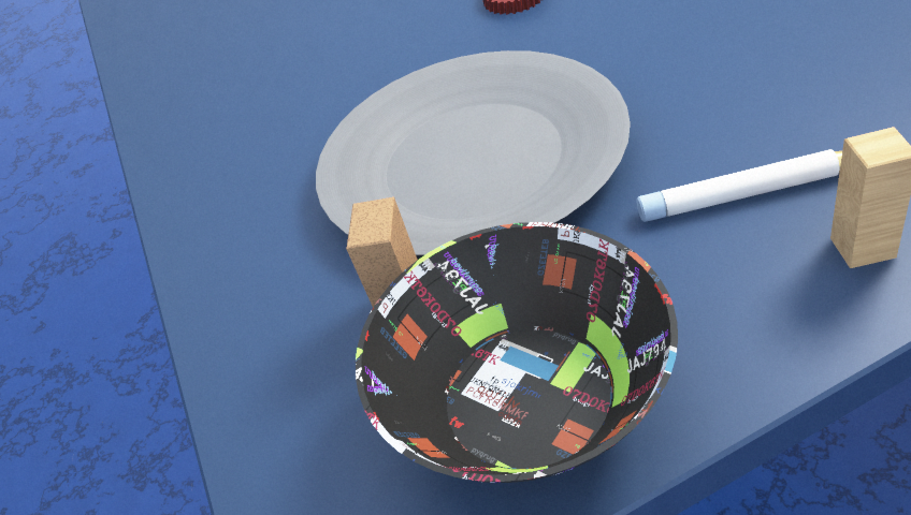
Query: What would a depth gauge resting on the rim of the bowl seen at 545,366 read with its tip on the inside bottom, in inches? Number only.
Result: 2
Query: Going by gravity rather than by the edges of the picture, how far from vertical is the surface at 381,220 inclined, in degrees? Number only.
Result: 90
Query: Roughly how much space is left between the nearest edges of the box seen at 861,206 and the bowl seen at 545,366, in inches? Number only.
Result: 4
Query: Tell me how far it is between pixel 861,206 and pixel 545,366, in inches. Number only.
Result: 6
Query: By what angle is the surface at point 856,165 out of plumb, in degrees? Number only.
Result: 1
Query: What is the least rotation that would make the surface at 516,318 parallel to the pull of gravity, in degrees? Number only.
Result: 35
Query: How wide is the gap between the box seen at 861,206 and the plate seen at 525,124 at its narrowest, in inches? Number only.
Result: 5
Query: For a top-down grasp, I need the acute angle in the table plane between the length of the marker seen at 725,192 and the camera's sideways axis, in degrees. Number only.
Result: 7
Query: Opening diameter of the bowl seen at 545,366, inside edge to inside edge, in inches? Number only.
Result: 5
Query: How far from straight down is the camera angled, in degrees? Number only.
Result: 46
